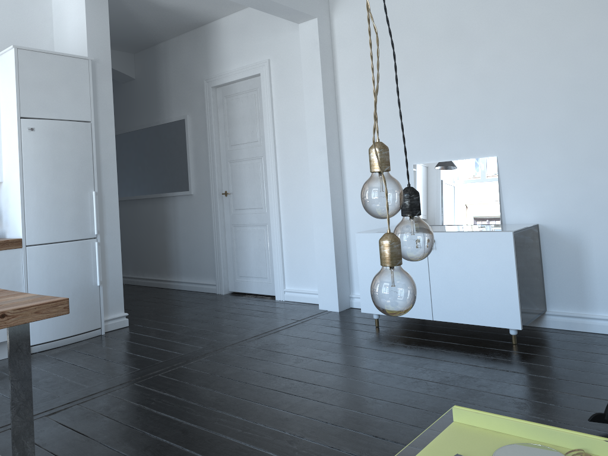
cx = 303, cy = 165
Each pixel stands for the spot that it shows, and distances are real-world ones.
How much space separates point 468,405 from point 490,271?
1.08 metres

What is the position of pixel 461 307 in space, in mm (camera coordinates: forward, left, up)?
(3514, -1060, -956)

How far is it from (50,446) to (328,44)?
3708 millimetres

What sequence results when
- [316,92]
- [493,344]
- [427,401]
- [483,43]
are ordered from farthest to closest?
1. [316,92]
2. [483,43]
3. [493,344]
4. [427,401]

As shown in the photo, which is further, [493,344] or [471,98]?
[471,98]

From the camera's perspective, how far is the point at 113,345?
159 inches

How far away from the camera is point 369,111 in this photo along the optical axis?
463cm

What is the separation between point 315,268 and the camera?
5.04m

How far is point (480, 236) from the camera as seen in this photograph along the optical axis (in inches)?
135

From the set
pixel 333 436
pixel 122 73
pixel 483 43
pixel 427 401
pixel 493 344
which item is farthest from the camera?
pixel 122 73

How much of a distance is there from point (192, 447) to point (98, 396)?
974 mm

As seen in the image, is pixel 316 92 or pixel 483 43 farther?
pixel 316 92

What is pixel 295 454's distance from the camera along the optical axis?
2149 mm

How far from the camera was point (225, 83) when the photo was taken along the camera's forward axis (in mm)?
5829

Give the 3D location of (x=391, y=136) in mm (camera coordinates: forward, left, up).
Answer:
(4493, -753, 248)

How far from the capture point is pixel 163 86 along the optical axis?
6.60 meters

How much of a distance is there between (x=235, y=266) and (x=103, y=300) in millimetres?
1698

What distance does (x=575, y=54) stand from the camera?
3.57 meters

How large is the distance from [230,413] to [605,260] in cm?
258

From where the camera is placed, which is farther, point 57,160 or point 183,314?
point 183,314

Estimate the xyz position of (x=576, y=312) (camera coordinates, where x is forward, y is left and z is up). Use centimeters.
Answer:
(357, -186, -100)

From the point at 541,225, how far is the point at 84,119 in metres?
3.72

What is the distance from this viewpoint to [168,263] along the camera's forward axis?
6.56 m
